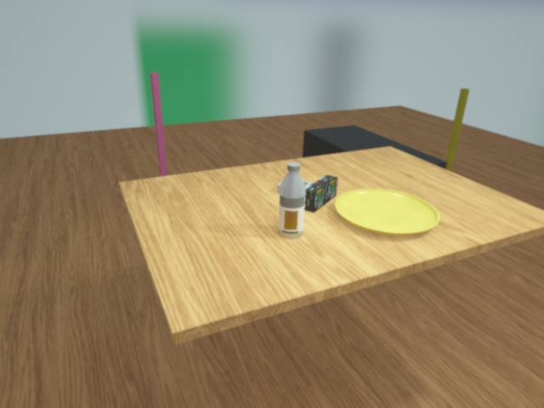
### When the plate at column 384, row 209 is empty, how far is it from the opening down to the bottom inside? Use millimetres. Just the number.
19

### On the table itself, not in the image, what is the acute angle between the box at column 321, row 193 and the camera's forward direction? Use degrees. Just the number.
33

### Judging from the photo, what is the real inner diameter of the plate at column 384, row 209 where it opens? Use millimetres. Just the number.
265

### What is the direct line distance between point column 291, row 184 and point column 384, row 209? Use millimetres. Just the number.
345

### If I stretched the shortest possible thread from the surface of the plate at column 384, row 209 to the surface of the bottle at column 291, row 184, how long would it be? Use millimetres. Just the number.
114

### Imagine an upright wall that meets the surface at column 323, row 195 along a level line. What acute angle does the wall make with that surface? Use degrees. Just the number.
0

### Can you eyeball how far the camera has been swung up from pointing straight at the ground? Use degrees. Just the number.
65

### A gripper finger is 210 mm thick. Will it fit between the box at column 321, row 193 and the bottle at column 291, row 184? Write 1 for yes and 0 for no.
0

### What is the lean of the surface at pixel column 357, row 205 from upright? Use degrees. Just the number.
89

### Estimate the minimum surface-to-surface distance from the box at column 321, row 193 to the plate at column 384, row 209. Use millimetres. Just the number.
30

